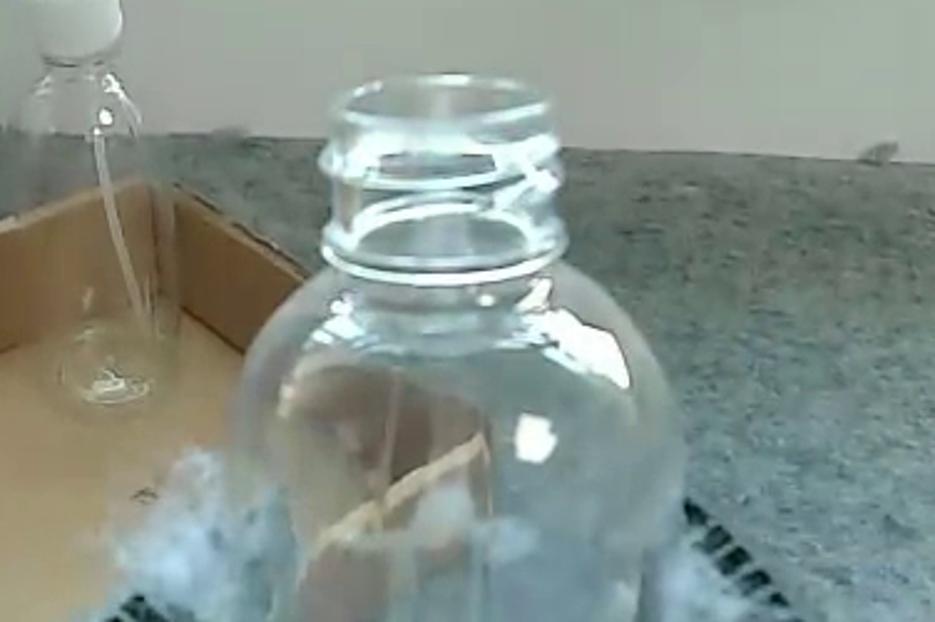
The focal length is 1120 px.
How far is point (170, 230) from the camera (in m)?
0.308
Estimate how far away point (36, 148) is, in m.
0.275
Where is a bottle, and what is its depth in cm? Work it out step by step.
Position in the image: (90, 205)
Endpoints: (9, 140), (137, 119)
Size in pixels = sqrt((137 - 9)^2 + (140 - 119)^2) = 130 px
Physical size: about 3.2 cm
Depth = focal length * physical size / size in pixels = 1120 * 3.2 / 130 = 27.6 cm
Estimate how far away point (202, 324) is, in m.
0.353
